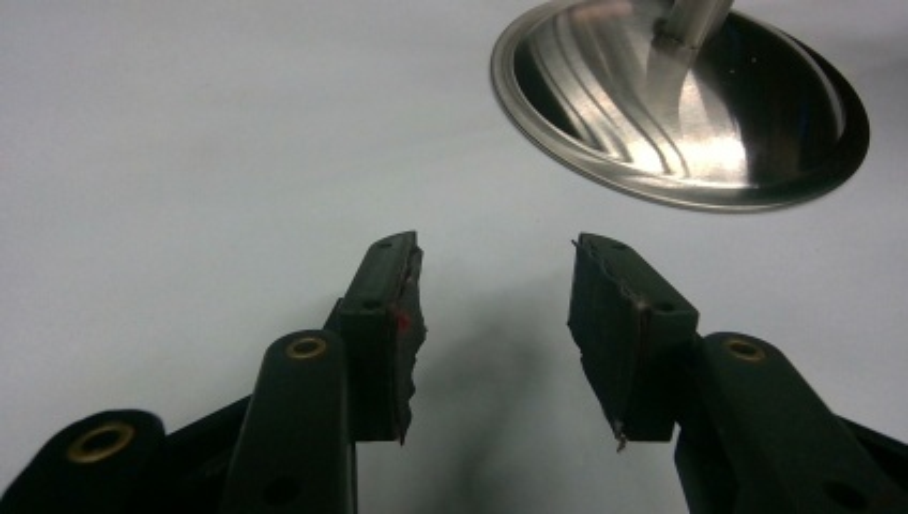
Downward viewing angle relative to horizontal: 54 deg
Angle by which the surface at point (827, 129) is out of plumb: 84 deg
